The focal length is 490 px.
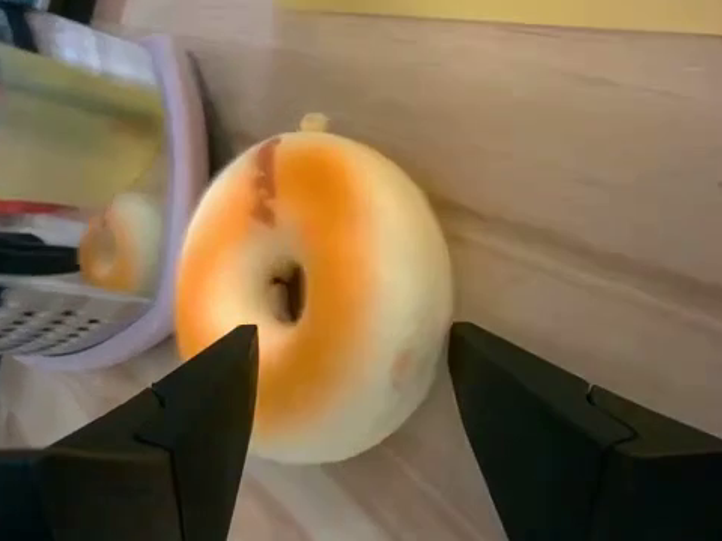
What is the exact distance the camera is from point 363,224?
102 millimetres

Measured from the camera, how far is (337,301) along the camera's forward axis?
10.2 centimetres

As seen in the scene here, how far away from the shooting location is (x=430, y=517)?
0.111 metres

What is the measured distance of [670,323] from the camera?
0.090 metres

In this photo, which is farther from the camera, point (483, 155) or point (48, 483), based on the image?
point (483, 155)

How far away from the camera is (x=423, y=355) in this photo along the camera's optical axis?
0.345ft

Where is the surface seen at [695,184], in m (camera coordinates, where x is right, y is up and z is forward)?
(0.058, 0.015, 0.089)

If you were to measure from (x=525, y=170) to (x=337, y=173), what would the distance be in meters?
0.040

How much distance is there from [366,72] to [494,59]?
3.5 centimetres

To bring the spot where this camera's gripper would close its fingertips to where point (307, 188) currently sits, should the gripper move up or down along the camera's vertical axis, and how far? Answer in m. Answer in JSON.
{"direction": "up", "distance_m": 0.036}

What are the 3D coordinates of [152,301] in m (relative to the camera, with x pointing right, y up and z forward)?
(-0.067, -0.010, 0.152)

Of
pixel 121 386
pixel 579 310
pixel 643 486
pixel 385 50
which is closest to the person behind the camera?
pixel 643 486

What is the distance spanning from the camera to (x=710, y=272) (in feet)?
0.287

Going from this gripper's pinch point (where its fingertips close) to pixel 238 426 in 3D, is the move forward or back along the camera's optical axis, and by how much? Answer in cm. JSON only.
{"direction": "back", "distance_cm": 2.3}

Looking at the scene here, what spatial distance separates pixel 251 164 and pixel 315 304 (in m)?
0.040

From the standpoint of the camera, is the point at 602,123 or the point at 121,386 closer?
the point at 602,123

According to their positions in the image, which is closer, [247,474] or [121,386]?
[247,474]

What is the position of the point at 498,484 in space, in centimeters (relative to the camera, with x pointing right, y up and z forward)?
(2.4, -3.7, 8.7)

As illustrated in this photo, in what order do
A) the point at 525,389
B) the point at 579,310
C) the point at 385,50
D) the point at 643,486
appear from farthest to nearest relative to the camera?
the point at 385,50
the point at 579,310
the point at 525,389
the point at 643,486

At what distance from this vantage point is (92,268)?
0.145 meters

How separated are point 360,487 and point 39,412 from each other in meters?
0.192

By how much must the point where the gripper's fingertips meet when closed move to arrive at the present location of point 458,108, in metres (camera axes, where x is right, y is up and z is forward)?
(0.021, 0.055, 0.006)

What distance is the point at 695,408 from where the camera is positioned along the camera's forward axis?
3.42 inches

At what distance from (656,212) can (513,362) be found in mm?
39

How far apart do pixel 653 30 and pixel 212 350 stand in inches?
4.00

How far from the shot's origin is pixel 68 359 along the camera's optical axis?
0.556 ft

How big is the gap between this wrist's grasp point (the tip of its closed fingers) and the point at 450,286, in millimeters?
23
